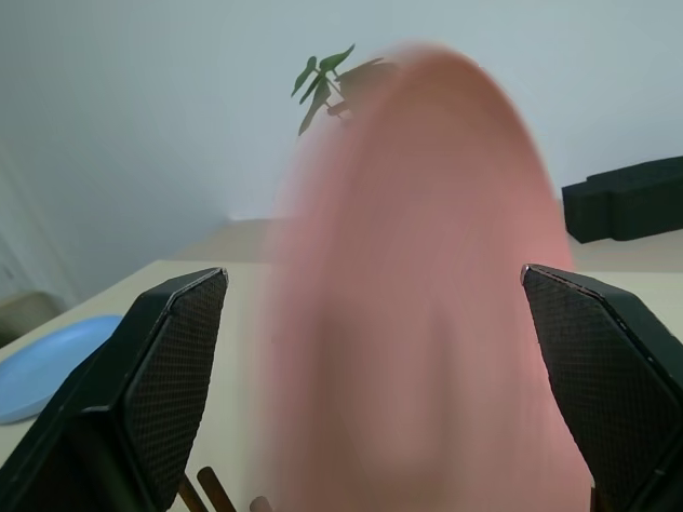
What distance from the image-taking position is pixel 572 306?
0.082 meters

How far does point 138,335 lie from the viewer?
0.066m

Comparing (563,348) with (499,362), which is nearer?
(563,348)

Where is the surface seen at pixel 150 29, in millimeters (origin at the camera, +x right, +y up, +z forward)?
(-374, 444, 822)

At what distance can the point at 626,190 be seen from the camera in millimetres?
457

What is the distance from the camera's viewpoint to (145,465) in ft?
0.199

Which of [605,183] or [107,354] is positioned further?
[605,183]

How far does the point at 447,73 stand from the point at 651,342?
0.095 m

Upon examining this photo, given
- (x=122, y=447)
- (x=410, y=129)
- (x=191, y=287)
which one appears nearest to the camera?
(x=122, y=447)

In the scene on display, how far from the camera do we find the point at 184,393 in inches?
2.88

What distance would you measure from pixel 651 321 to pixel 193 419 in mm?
81

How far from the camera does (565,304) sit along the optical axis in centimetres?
8.4

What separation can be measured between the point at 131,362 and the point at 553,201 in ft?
0.575

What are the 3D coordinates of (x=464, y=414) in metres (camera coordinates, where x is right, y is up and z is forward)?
(0.038, -0.049, 0.132)

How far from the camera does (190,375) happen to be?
0.250 ft

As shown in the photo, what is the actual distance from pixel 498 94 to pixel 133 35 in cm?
92.4

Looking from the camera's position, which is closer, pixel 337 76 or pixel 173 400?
pixel 173 400

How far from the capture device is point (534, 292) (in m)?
0.096

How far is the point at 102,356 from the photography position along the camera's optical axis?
62 millimetres

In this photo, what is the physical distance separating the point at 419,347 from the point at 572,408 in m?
0.050

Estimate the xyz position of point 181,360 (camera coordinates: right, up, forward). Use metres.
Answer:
(-0.028, -0.018, 0.073)

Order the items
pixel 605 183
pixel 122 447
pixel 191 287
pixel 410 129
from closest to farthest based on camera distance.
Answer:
1. pixel 122 447
2. pixel 191 287
3. pixel 410 129
4. pixel 605 183
